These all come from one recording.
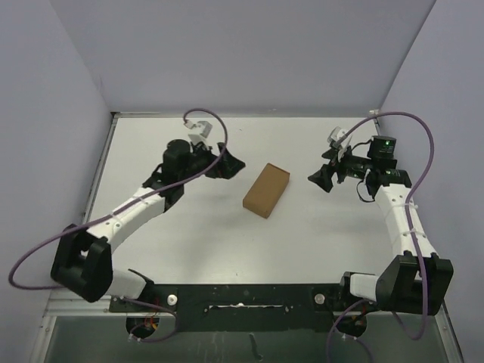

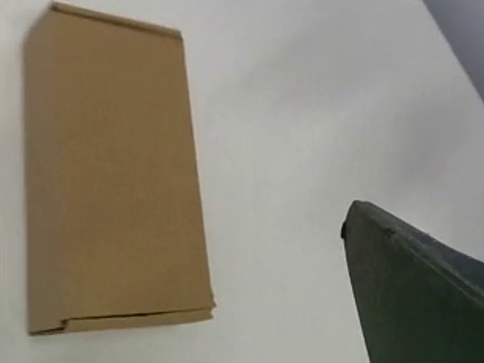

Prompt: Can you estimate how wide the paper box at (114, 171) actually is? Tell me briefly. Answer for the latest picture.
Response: Best guess: 9.9 cm.

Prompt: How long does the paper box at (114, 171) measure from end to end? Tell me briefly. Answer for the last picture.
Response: Around 18.2 cm long.

